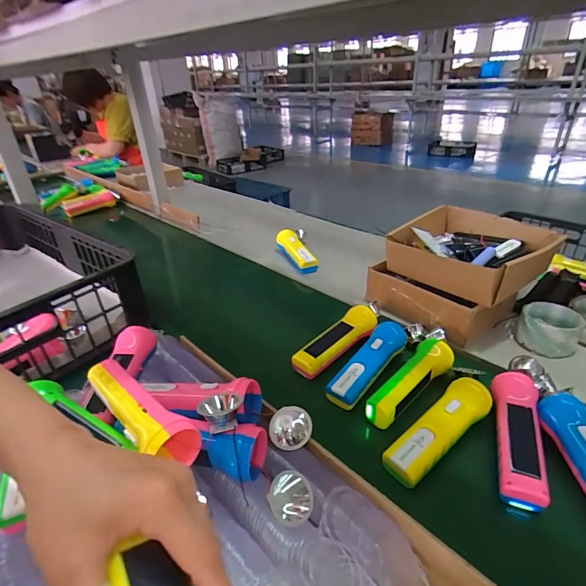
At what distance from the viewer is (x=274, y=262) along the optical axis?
35.08 inches

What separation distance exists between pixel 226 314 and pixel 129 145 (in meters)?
1.90

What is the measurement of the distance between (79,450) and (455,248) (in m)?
0.64

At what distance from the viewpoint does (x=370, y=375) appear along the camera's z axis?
52.4 cm

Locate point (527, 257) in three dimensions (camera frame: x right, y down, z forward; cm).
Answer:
(34.2, -5.2, 54.3)

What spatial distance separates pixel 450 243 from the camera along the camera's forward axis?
2.238ft

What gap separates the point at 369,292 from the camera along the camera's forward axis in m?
0.71

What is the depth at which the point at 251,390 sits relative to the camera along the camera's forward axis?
0.42 meters

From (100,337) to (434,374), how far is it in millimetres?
528

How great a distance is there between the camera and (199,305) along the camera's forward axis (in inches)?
44.24

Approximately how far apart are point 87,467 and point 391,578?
26.2 cm

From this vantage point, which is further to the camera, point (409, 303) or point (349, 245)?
point (349, 245)

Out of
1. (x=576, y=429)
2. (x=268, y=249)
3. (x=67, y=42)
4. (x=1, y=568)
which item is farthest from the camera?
(x=268, y=249)

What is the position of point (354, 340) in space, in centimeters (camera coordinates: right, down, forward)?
(9.8, 7.5, 59.5)

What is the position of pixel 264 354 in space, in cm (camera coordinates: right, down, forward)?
(-7.3, 15.8, 96.2)

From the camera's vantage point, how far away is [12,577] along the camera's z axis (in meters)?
0.31

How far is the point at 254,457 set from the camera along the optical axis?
1.220 feet

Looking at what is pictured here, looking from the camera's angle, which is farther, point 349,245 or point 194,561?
point 349,245

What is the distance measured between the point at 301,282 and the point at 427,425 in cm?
46.1

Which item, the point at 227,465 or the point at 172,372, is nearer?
the point at 227,465

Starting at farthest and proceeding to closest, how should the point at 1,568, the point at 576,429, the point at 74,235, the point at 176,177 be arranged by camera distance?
1. the point at 176,177
2. the point at 74,235
3. the point at 576,429
4. the point at 1,568

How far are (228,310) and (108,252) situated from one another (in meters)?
0.42

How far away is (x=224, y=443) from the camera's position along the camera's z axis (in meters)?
0.36
